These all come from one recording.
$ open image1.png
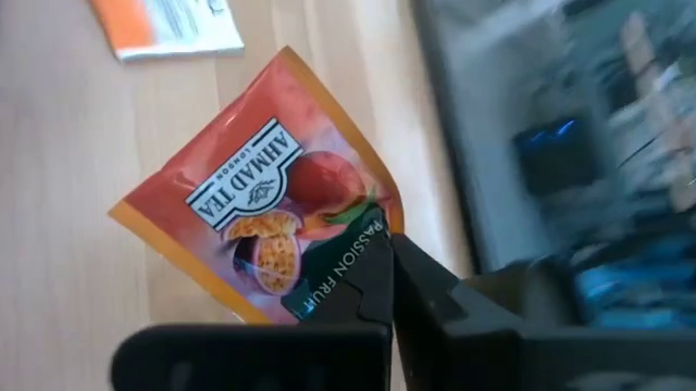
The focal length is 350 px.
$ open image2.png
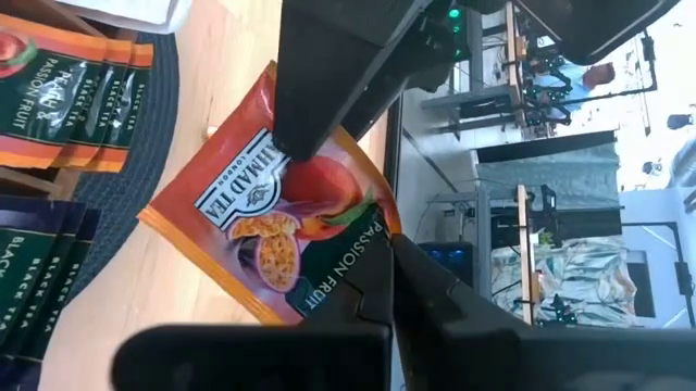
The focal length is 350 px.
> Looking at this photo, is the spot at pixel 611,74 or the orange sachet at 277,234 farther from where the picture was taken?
spot at pixel 611,74
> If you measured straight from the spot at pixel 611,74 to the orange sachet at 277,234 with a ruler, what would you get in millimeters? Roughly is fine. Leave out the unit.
4329
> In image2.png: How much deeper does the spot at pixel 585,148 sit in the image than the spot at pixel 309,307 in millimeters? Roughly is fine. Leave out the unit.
3372
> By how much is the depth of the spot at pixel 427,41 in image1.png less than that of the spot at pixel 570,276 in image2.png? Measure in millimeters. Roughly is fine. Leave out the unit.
2836
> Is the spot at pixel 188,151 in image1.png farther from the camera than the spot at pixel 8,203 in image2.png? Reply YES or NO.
NO.
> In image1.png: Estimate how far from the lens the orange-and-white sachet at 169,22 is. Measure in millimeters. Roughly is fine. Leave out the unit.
208
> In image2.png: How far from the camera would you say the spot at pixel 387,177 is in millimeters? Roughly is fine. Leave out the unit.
554
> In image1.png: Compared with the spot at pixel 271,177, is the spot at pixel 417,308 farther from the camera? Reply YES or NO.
NO.
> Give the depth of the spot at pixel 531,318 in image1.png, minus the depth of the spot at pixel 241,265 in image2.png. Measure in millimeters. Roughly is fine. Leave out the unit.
138
